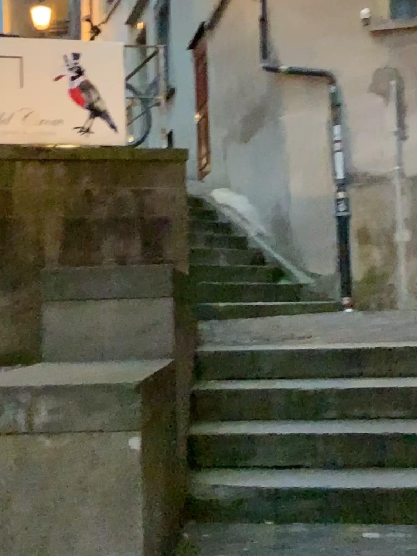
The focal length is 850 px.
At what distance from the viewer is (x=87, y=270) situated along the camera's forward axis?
3208mm

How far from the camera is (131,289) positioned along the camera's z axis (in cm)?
312

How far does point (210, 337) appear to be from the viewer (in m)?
4.62

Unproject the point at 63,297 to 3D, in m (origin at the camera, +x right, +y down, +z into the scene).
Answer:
(-0.54, 0.07, 3.16)

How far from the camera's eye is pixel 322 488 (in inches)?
131

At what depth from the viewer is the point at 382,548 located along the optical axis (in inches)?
113

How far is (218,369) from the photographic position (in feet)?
14.1

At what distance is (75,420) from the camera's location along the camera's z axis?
2104 mm

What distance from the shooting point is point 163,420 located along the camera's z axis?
2.75 metres

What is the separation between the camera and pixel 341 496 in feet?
10.8
